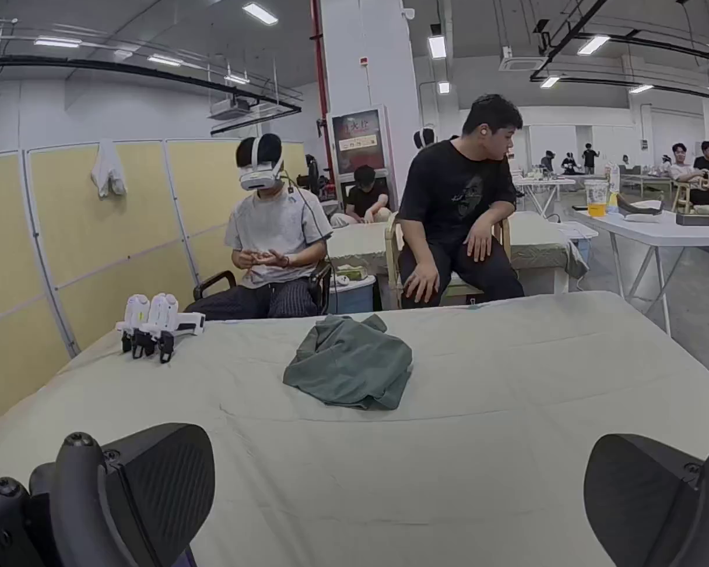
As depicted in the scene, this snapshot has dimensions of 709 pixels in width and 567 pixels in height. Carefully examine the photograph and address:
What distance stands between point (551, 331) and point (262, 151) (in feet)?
4.214

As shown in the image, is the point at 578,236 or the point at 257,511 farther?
the point at 578,236

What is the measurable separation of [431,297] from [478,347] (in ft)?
1.692

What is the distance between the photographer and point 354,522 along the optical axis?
0.376 m

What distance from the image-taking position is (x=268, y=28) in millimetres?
6402

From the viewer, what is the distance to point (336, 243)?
2.303m

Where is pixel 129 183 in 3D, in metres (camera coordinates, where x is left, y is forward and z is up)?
(1.307, 1.589, 0.553)

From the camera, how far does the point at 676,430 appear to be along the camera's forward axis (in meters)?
0.330

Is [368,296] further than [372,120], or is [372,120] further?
[372,120]

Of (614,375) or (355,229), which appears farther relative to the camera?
(355,229)

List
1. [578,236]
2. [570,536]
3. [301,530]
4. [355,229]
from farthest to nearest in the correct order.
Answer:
[355,229]
[578,236]
[301,530]
[570,536]

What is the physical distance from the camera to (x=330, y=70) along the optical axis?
3.557 metres

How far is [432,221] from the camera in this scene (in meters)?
1.388

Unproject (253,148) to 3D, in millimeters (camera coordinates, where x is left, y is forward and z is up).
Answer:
(447, 1327, 576)

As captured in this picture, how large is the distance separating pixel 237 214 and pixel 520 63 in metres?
7.627

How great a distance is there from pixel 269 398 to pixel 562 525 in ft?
1.953

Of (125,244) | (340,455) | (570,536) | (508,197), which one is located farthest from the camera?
(125,244)

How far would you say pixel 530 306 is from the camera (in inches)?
34.24

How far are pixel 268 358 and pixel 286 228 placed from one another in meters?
0.751

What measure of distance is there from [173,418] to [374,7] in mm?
4517

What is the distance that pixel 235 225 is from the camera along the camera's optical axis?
1.523 m

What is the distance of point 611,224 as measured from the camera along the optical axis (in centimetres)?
80.0

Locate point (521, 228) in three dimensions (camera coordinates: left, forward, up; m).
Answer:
(-1.081, 1.952, 0.359)
